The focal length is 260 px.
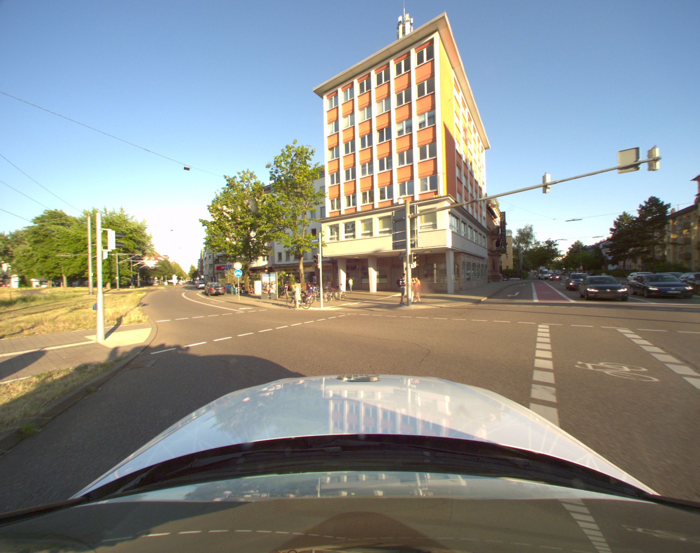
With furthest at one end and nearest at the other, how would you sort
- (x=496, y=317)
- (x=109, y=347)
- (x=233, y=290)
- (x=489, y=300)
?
(x=233, y=290) → (x=489, y=300) → (x=496, y=317) → (x=109, y=347)

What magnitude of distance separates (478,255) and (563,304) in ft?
57.3

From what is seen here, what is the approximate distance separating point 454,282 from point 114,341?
23.4m

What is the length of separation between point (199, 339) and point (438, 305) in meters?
12.5

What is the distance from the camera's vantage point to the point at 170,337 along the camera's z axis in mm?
7514

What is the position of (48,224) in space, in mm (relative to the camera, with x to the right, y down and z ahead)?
(-60697, -9773, 51809)

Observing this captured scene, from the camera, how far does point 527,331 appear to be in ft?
23.4

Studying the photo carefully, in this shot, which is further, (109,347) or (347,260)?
(347,260)

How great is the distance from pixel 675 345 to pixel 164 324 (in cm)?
1486

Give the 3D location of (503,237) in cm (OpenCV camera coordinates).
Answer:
(3032, -761, 5349)

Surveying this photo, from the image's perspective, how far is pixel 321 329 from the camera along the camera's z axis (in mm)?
8256

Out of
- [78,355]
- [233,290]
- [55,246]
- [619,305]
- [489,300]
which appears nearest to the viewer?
[78,355]

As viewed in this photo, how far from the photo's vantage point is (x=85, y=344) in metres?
6.77

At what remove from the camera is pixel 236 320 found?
10.7 metres

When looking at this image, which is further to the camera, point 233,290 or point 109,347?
point 233,290

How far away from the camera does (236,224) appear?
103 feet

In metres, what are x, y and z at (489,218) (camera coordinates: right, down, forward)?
(23.50, -9.74, 45.85)

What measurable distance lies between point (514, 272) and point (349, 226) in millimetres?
46546

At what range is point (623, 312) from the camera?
1034 centimetres

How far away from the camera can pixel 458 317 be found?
33.9 ft

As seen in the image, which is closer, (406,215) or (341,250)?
(406,215)

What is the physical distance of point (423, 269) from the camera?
29.6 meters

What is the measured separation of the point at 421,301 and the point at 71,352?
16.1 meters
